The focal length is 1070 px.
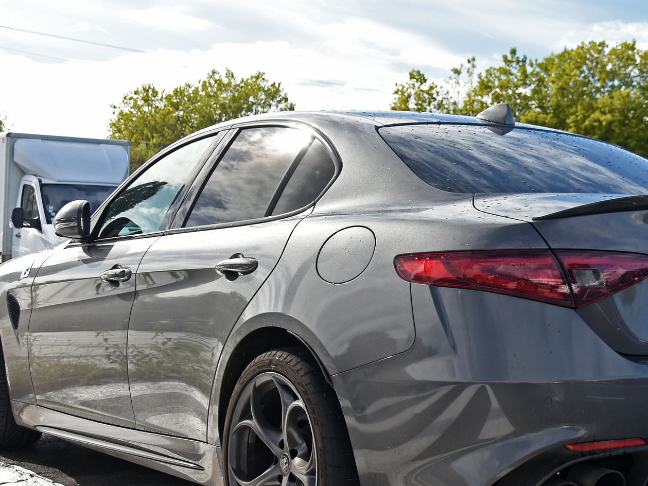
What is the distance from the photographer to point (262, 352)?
12.0ft

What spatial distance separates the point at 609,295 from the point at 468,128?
1.43 metres

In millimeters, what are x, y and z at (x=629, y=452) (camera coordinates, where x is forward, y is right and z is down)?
(2835, 828, 572)

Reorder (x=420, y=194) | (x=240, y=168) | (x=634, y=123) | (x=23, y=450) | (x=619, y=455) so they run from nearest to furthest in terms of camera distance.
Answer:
(x=619, y=455)
(x=420, y=194)
(x=240, y=168)
(x=23, y=450)
(x=634, y=123)

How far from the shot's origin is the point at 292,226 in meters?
3.65

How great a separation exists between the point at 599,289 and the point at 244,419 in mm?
1372

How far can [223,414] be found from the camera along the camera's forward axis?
3.81 m

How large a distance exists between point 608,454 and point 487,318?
488 mm

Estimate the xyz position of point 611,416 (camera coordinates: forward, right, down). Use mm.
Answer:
(2815, 772, 468)

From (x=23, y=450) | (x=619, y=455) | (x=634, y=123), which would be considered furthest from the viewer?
(x=634, y=123)

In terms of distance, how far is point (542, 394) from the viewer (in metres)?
2.81

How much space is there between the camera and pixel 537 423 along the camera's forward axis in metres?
2.80

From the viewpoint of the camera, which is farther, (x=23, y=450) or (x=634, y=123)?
(x=634, y=123)

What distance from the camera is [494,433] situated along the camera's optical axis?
112 inches

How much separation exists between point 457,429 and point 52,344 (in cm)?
270

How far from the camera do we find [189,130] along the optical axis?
221 feet

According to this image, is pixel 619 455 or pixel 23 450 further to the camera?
pixel 23 450

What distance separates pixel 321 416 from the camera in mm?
3274

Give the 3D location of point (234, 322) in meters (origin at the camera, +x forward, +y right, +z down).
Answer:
(3.71, -0.30, 0.27)

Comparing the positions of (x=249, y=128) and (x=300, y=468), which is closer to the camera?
(x=300, y=468)

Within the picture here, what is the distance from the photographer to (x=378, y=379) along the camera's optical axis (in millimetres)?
3084

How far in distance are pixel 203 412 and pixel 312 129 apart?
1.11 m

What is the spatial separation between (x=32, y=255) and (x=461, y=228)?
10.3 ft
